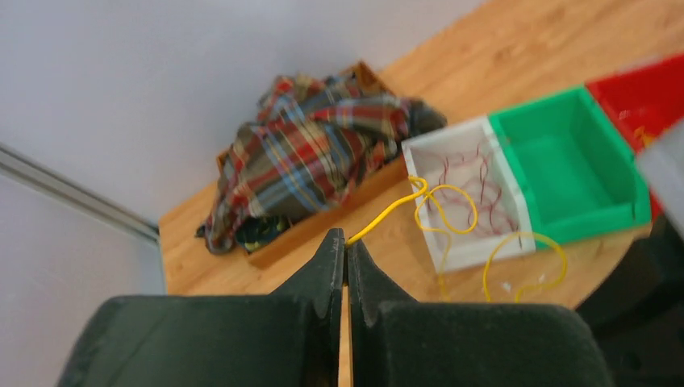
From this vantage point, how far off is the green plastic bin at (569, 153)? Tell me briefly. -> About 0.479 m.
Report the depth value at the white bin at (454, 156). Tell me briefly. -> Maybe 0.510 m.
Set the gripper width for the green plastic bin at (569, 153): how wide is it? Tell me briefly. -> Somewhere near 0.122 m.
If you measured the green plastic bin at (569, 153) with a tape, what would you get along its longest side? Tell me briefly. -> Approximately 0.182 m.
